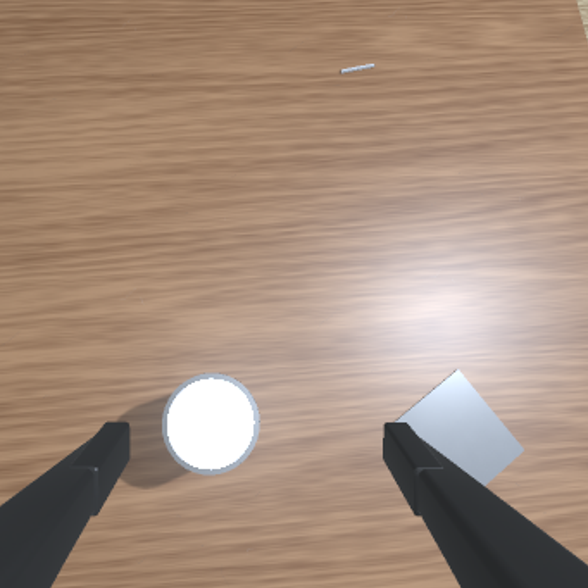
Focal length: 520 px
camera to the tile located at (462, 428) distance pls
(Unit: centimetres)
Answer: 48.6
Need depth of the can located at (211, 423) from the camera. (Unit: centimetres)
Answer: 35.0
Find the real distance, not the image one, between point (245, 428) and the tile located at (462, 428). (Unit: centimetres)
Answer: 22.9
